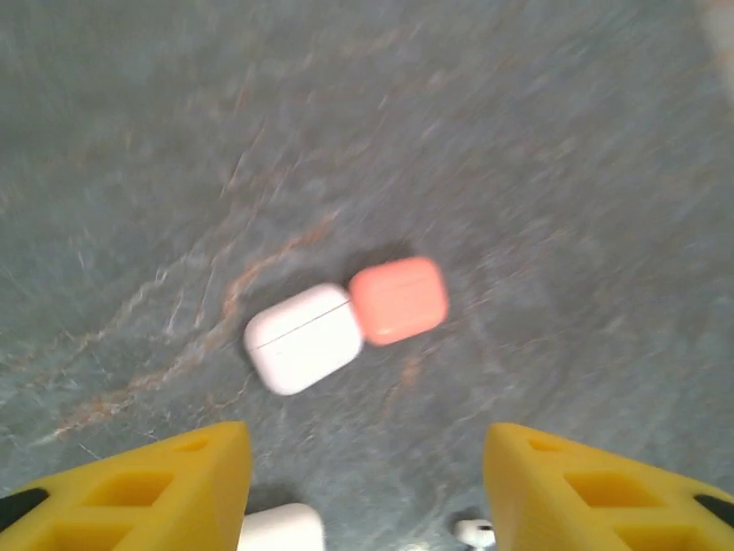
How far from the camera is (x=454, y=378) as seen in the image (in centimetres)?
28.8

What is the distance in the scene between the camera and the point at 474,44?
0.356m

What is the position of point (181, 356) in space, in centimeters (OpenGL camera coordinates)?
(-8.7, -3.9, -21.8)

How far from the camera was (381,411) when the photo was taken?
0.854 feet

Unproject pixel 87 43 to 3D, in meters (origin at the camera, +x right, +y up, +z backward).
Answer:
(-0.138, 0.117, -0.225)

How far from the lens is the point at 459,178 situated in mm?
322

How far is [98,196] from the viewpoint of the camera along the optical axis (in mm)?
214

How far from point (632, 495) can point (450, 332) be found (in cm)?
22.9

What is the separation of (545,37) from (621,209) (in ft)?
0.555

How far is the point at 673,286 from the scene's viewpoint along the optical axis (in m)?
0.420

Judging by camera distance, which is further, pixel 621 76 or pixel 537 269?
pixel 621 76

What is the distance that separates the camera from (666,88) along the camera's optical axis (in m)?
0.484

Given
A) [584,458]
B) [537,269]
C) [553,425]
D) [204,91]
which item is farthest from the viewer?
[537,269]

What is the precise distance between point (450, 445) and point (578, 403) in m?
0.122

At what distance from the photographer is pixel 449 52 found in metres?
0.341

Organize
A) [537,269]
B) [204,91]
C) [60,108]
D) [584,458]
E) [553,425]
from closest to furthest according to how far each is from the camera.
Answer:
[584,458] → [60,108] → [204,91] → [553,425] → [537,269]

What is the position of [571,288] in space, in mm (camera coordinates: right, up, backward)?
(166, -10, -355)

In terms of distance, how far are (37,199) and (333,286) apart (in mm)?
144

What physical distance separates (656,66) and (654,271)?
0.241 m

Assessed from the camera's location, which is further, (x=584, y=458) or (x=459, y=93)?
(x=459, y=93)

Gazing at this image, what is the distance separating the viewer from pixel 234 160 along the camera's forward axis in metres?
0.248

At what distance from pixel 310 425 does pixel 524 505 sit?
0.602 ft

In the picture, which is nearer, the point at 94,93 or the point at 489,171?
the point at 94,93
